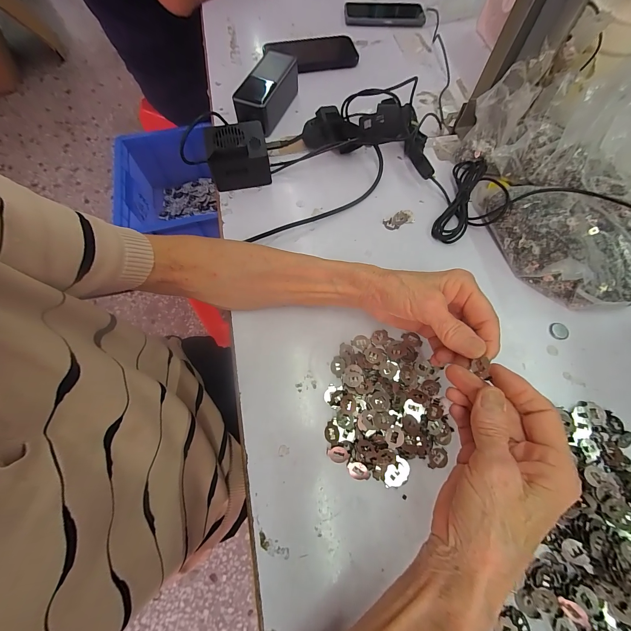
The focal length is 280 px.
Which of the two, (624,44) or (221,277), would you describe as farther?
(624,44)

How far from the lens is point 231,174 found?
1.216 ft

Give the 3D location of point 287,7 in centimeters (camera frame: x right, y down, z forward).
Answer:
(-6.2, -68.3, 63.2)

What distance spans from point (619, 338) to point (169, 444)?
1.676 feet

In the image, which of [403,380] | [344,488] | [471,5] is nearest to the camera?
[344,488]

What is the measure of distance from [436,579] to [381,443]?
0.318ft

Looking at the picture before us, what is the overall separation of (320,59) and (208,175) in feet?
1.37

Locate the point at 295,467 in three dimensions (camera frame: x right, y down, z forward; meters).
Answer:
(-0.018, 0.139, 0.260)

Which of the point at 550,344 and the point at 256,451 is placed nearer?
the point at 256,451

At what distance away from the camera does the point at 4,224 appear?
175 millimetres

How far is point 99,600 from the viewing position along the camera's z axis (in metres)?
0.20

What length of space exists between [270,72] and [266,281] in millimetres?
365

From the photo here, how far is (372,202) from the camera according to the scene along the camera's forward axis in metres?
0.39

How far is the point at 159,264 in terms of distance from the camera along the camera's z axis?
0.879 feet

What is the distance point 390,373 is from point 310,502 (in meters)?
0.14

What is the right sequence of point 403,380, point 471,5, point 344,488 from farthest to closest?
point 471,5 → point 403,380 → point 344,488

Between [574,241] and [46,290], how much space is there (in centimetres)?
49.8

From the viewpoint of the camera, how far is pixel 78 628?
7.13 inches

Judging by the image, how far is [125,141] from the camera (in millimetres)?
685

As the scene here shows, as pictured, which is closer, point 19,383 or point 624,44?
point 19,383

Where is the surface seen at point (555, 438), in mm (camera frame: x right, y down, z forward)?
(150, 77, 178)

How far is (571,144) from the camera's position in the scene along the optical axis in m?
0.34

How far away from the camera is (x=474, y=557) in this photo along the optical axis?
15.7 centimetres
